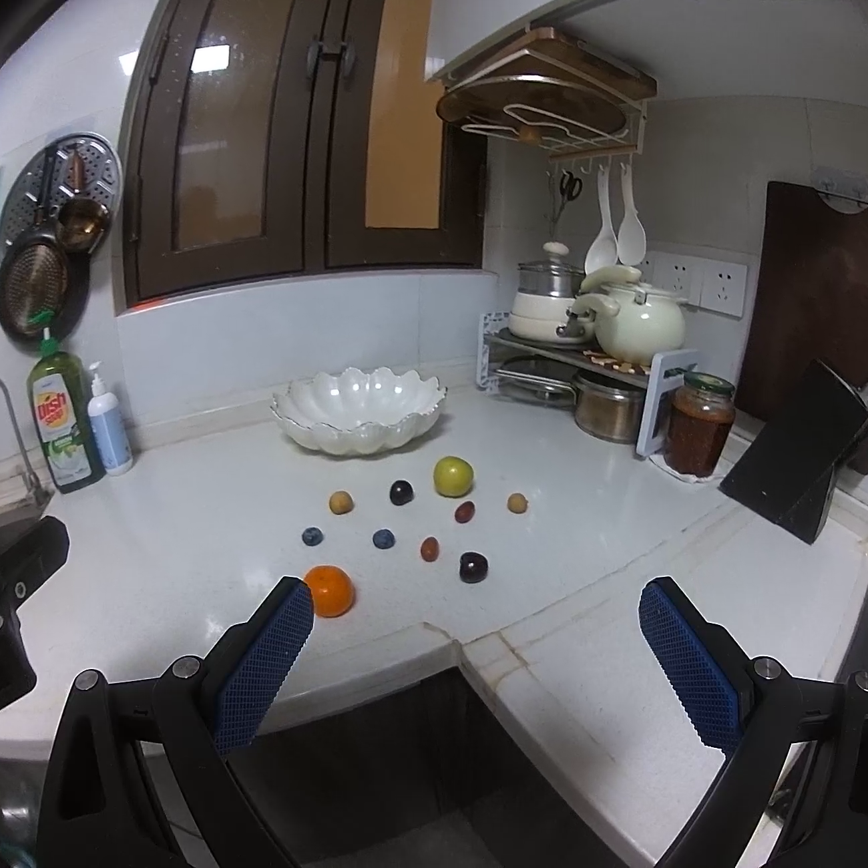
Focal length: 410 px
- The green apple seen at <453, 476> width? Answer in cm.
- I'd estimate 4.9 cm.
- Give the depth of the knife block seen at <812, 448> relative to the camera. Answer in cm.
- Its depth is about 39.9 cm.
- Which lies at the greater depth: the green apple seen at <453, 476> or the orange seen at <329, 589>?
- That would be the green apple.
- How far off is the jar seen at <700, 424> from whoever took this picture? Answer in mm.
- Roughly 532 mm.
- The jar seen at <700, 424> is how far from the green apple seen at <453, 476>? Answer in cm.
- ~36.0 cm
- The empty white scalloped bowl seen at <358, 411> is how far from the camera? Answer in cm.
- It's 72.5 cm away.
